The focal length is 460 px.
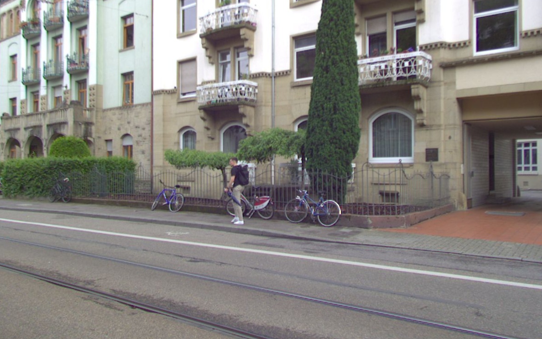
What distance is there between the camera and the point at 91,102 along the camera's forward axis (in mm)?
28311

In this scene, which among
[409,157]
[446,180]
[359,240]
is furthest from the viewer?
[409,157]

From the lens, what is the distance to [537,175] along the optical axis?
36.7m

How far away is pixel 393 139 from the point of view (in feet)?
59.8

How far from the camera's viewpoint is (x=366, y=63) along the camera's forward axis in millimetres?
16857

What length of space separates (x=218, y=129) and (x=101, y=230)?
453 inches

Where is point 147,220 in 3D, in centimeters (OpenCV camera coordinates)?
(-376, 151, 1370)

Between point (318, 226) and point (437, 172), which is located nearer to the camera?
point (318, 226)

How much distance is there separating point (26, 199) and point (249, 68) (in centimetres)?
1268

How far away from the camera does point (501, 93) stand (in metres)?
16.1

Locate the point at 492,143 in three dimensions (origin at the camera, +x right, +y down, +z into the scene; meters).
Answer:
(10.40, -1.22, 22.33)

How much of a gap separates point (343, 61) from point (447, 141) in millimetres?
5647

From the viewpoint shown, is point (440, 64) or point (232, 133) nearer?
point (440, 64)

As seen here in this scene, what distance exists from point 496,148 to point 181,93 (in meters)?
16.1

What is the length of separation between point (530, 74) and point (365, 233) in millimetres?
8251

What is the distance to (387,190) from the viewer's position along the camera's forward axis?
56.9ft

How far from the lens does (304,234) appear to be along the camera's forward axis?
11318 millimetres

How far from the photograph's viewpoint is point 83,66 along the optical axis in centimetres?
3371

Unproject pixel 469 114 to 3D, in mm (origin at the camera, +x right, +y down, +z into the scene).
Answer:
(7078, -1936, 16920)

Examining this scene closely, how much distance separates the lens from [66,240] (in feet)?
32.3

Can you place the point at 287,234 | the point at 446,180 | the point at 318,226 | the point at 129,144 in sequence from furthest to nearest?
the point at 129,144
the point at 446,180
the point at 318,226
the point at 287,234

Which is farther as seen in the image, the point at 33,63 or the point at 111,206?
the point at 33,63

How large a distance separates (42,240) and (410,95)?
13.1 m
